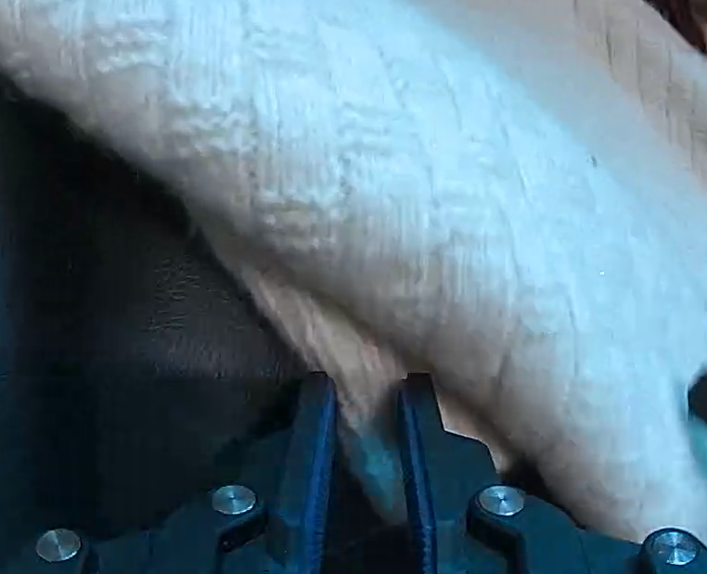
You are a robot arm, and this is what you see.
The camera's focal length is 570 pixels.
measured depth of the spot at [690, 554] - 6.4 cm.
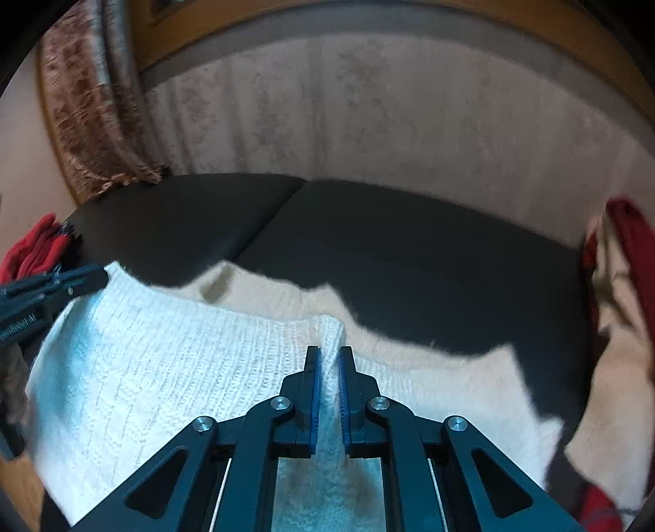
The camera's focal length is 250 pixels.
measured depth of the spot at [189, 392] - 12.9 cm.
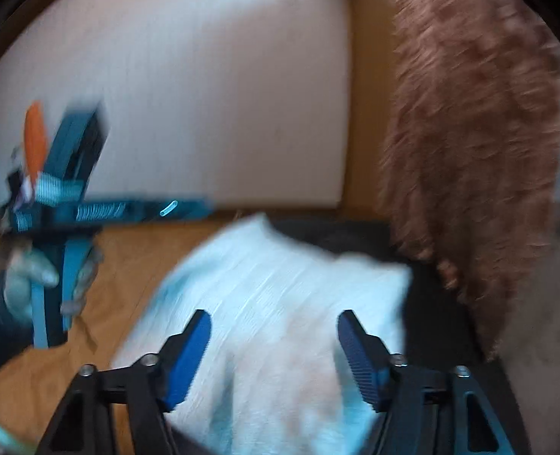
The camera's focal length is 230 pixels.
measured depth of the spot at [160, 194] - 173.5 cm.
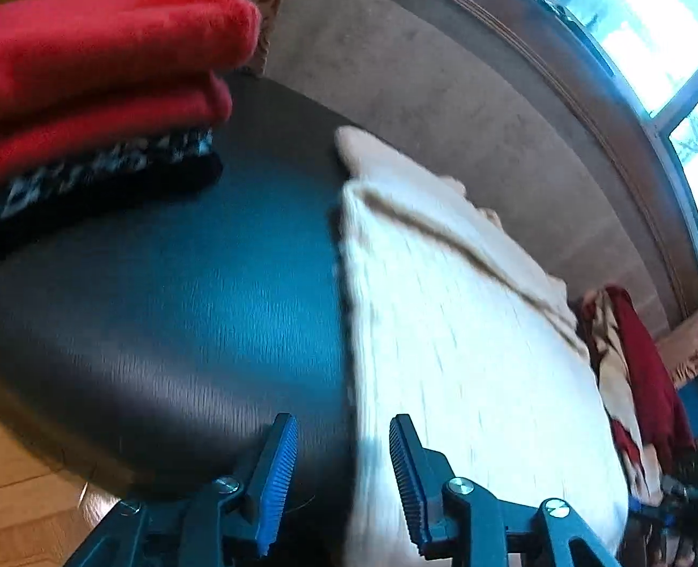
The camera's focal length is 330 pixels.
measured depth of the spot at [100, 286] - 12.3 cm.
